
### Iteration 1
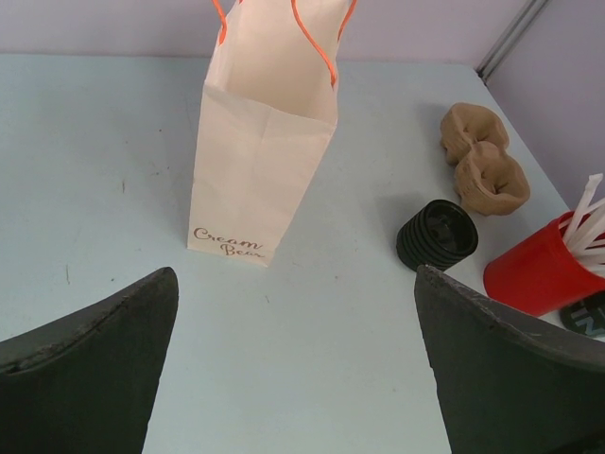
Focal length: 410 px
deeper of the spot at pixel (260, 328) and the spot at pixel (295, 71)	the spot at pixel (260, 328)
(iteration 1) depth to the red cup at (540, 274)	54.0cm
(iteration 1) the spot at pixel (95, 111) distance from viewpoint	60.3cm

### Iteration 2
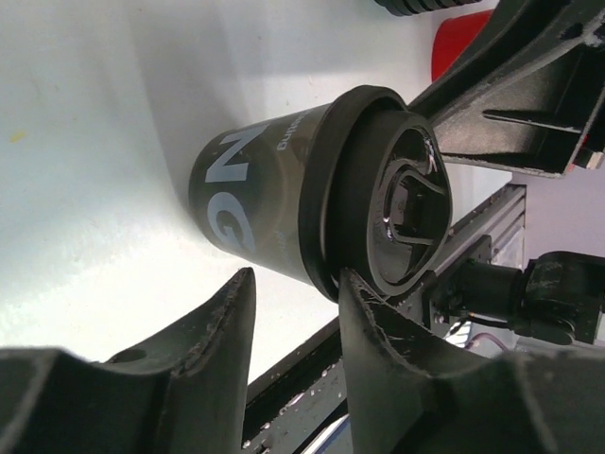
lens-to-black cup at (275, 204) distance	15.0cm
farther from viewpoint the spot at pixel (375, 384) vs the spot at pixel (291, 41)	the spot at pixel (291, 41)
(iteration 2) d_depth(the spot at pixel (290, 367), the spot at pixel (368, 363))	20.7cm

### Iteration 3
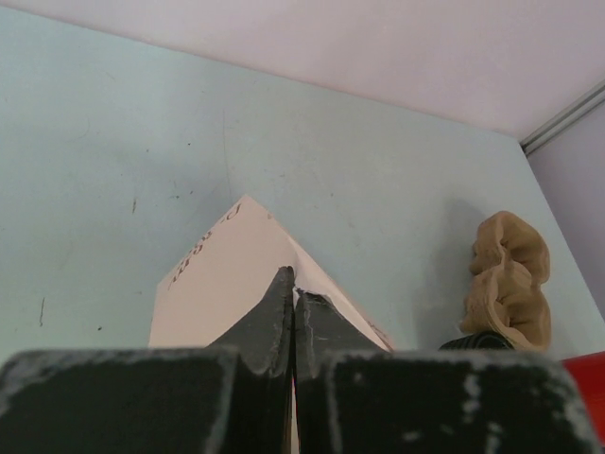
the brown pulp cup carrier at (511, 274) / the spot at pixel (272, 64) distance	46.7cm
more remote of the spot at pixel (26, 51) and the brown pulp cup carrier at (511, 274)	the brown pulp cup carrier at (511, 274)
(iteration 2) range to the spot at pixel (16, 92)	14.8cm
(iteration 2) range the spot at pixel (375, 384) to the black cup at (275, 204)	8.9cm
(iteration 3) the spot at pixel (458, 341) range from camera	48.9cm
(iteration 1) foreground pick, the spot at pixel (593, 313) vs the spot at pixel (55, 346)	the spot at pixel (55, 346)
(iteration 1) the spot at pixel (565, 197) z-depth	85.7cm
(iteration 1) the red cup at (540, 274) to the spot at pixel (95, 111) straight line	67.4cm
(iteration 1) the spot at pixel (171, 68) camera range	69.1cm
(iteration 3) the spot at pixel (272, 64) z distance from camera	63.5cm
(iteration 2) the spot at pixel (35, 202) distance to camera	15.6cm
